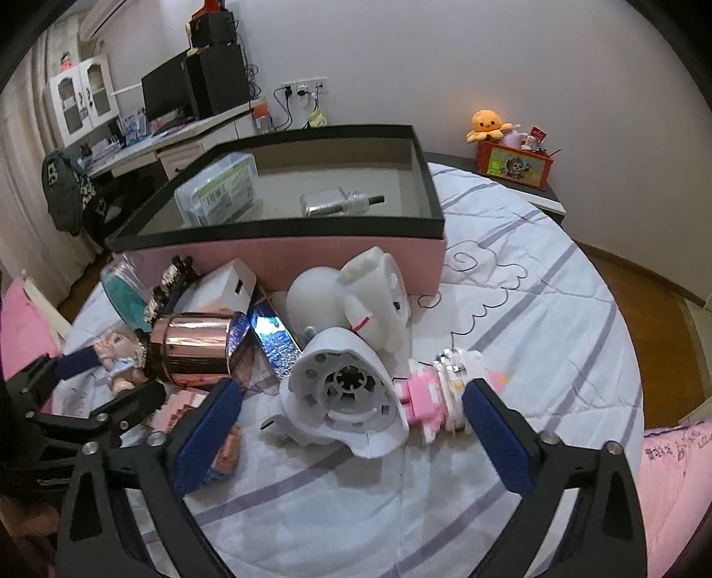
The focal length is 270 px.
From where this photo was taken, how far away is the point at (251, 377)? Roughly is fine. The distance between the lens and the point at (251, 377) is 0.15 m.
What's the distance from my viewpoint to the point at (172, 214)? Roughly is fine. The point at (172, 214) has a depth from the camera of 0.25 m.
Measured from the camera, is the point at (563, 196) farther than the point at (460, 259)? (Y/N) Y
Compared to the point at (423, 448), how much farther from the lens is the point at (230, 220)? Roughly is fine. The depth of the point at (230, 220) exceeds that of the point at (423, 448) by 0.13 m.
Give me the depth of the point at (447, 281). Roughly is fine. Relative to the camera, the point at (447, 281) sits at a depth of 0.18 m.
Length of the straight line joining the point at (423, 448) and the point at (230, 220)? Roughly is fine. A straight line from the point at (423, 448) to the point at (230, 220) would be 0.25 m long.
What's the 3D distance the point at (447, 281) to the point at (563, 196)? Roughly is fine. The distance separating the point at (447, 281) and the point at (563, 196) is roughly 1.44 m.
